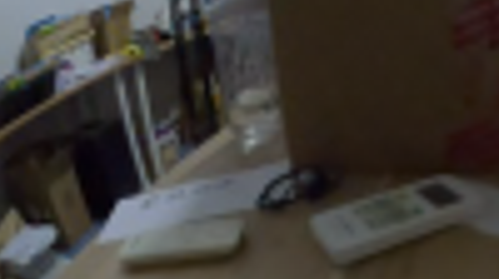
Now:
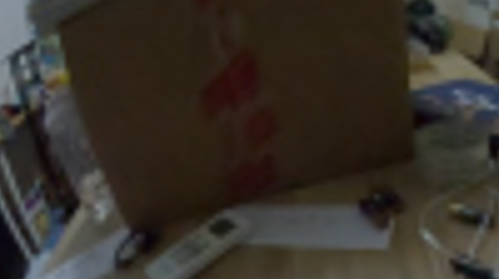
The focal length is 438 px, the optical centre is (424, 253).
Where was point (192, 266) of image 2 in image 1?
[387, 235]
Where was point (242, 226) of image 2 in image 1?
[468, 202]
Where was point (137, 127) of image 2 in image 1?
[348, 29]
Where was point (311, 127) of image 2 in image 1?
out of view
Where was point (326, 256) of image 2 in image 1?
out of view
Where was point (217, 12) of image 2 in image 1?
out of view
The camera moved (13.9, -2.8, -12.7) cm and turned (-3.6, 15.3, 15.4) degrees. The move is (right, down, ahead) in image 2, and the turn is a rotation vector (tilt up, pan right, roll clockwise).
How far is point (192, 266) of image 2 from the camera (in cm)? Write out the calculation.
In image 1: (387, 235)
Lens distortion: too large to triangulate
Depth by eye ≈ 42.4 cm
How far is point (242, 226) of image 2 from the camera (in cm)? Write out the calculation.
In image 1: (468, 202)
Lens distortion: too large to triangulate
Depth by eye ≈ 47.2 cm
